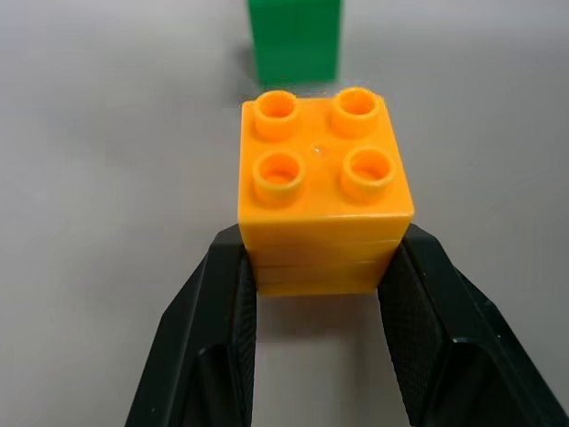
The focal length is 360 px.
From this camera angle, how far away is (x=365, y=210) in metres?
0.069

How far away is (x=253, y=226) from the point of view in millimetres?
70

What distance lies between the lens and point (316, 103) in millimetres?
84

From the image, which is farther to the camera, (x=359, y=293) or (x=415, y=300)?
(x=359, y=293)

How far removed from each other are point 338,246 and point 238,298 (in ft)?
0.078

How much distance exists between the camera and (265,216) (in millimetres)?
69

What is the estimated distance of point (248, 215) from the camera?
0.070 meters

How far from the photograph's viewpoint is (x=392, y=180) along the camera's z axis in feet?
0.224

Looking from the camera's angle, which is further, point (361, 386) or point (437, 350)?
point (361, 386)

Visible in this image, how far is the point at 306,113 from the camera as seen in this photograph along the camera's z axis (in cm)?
8.3

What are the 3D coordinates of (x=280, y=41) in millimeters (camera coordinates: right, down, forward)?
(-1, -60, 126)

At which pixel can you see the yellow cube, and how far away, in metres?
(322, 197), 0.071 metres

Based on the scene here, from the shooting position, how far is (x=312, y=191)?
0.072 metres

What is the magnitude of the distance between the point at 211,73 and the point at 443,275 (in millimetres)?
124

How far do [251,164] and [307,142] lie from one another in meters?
0.013

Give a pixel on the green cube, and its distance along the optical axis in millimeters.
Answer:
(294,31), 123 millimeters

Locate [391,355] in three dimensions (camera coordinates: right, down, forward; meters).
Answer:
(0.025, 0.033, 0.084)

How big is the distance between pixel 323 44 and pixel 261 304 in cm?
9.3
